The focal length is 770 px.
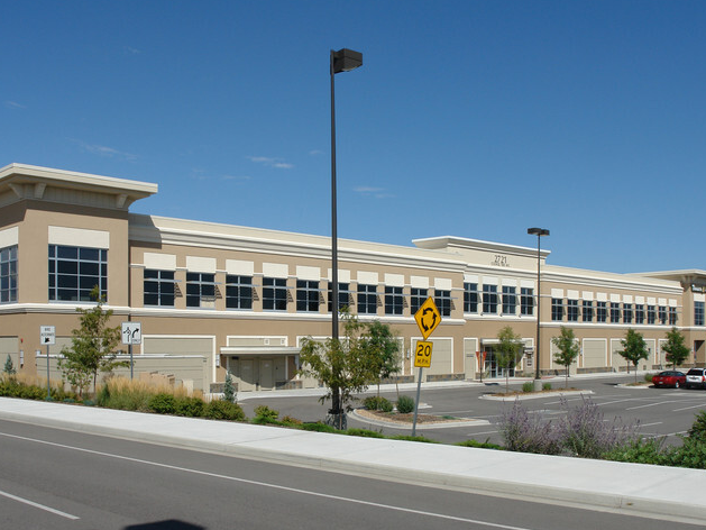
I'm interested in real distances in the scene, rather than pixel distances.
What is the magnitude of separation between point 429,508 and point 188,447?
8.04m

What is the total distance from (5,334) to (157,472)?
94.4ft

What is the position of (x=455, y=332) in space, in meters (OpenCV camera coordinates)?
(7.88, 5.26, 59.53)

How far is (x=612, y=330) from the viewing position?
77902 mm

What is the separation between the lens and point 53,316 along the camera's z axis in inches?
1455

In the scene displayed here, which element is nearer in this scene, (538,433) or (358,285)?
(538,433)

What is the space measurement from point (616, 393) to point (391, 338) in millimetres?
14552

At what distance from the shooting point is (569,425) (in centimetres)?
1541

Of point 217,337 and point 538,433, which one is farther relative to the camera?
point 217,337

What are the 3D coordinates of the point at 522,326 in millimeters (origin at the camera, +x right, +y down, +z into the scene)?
(14663, 5311, 66814)

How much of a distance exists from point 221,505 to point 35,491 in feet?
9.76

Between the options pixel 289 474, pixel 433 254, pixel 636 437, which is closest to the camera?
pixel 289 474

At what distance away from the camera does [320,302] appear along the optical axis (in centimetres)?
5011

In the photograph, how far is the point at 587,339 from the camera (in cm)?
7436

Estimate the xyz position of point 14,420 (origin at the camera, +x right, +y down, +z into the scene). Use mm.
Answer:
(-10013, 4598, 22632)

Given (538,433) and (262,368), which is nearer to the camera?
(538,433)

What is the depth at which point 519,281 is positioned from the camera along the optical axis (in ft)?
221

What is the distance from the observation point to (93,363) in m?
29.9

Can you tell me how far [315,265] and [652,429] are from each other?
87.0 ft

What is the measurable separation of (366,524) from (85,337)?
23.5 metres

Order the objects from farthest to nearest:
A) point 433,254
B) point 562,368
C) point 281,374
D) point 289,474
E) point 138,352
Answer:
point 562,368 → point 433,254 → point 281,374 → point 138,352 → point 289,474

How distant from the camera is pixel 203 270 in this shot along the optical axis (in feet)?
145

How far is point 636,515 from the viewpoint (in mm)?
9906
